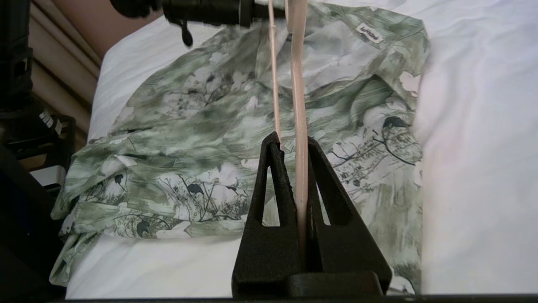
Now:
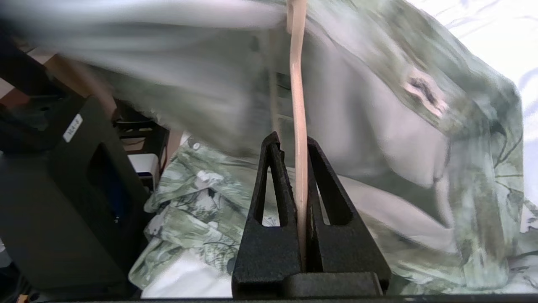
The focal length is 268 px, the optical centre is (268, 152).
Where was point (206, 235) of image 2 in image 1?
[117, 213]
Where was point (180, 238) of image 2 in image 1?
[93, 224]
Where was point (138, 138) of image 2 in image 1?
[38, 155]
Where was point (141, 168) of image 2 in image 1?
[47, 181]
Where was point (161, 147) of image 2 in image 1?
[67, 158]
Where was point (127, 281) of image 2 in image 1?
[49, 285]
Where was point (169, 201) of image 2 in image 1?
[77, 197]
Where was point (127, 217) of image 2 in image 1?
[37, 226]
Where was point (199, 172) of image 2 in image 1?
[105, 161]
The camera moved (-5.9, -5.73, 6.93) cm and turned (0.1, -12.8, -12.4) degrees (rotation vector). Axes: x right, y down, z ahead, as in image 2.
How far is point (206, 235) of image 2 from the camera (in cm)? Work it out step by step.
Same point in image 1: (117, 213)
Lens distortion: small
With the camera's turn undone = (117, 213) rotated by (-0.1, 12.8, 12.4) degrees = (179, 183)
Parallax in y = 183 - 235 = -52 px
Pixels from centre = 183 - 152 = 31 px
Depth = (focal length * move down - pixels from centre * move ahead) / parallax = (268 * (-5.73) - 31 * 6.93) / (-52) = (-1535.64 - 214.83) / (-52) = -1750.47 / (-52) = 33.7 cm
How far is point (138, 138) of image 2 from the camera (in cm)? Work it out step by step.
Same point in image 1: (38, 155)
Lens distortion: small
With the camera's turn undone = (38, 155) rotated by (-0.1, 12.8, 12.4) degrees = (130, 118)
Parallax in y = 118 - 138 = -20 px
Pixels from centre = 118 - 152 = -34 px
Depth = (focal length * move down - pixels from centre * move ahead) / parallax = (268 * (-5.73) - (-34) * 6.93) / (-20) = (-1535.64 - (-235.62)) / (-20) = -1300.02 / (-20) = 65.0 cm
